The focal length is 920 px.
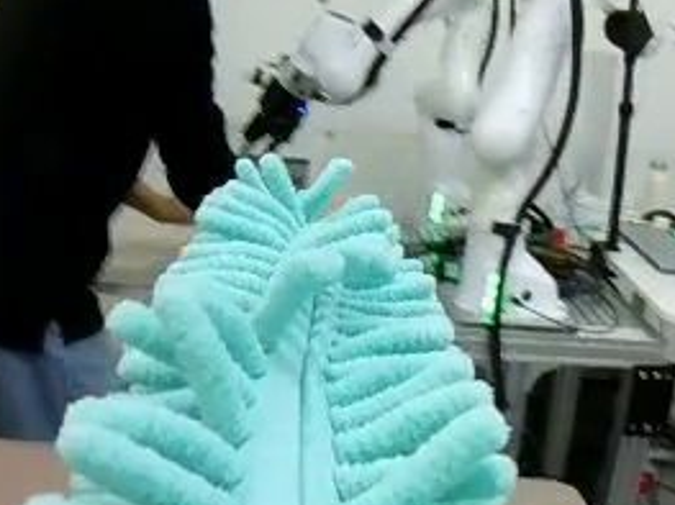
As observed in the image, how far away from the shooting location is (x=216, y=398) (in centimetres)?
13.3

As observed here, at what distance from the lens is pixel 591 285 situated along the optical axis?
1.97 meters

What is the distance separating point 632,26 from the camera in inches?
75.93

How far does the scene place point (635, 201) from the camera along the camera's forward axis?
2.63 metres

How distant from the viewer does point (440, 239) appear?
2143mm

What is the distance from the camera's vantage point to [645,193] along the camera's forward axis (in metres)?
2.61

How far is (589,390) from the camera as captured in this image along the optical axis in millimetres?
2083

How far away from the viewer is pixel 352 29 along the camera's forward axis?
1.66m
